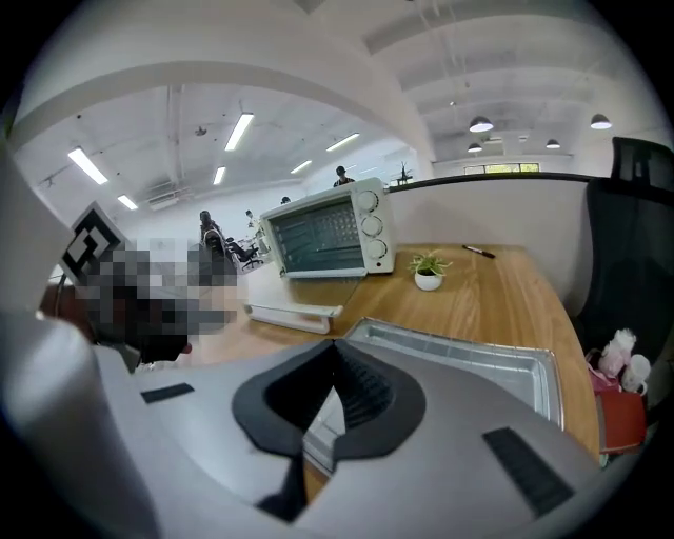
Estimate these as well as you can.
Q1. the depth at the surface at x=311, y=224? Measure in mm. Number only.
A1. 492

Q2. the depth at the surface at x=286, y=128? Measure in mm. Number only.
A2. 3188

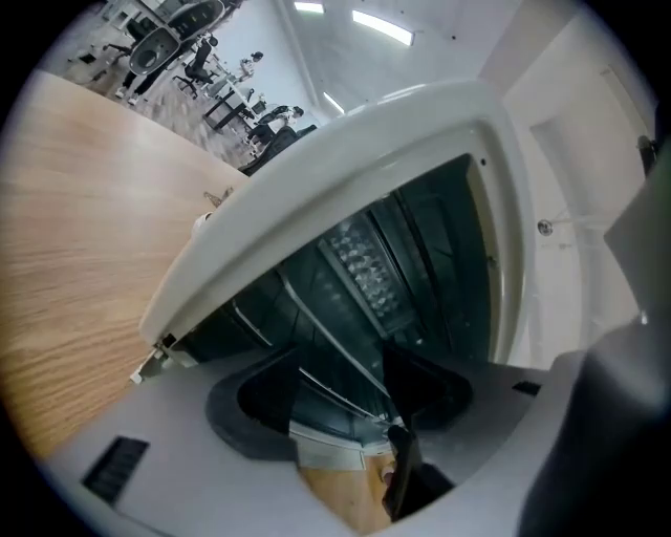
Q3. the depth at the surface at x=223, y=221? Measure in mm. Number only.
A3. 41

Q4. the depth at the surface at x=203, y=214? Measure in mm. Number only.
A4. 210

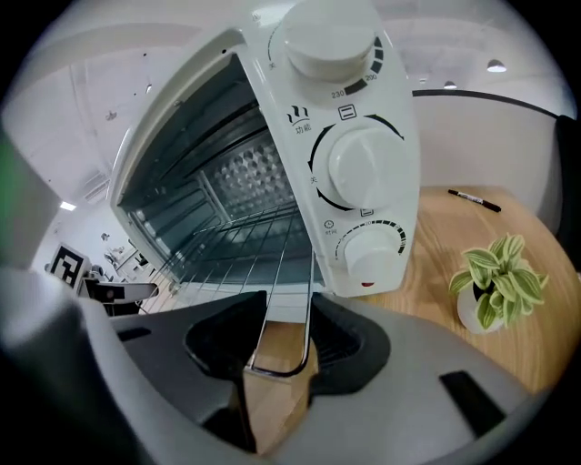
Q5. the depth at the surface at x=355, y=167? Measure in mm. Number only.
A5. 56

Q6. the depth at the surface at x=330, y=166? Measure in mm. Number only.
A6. 62

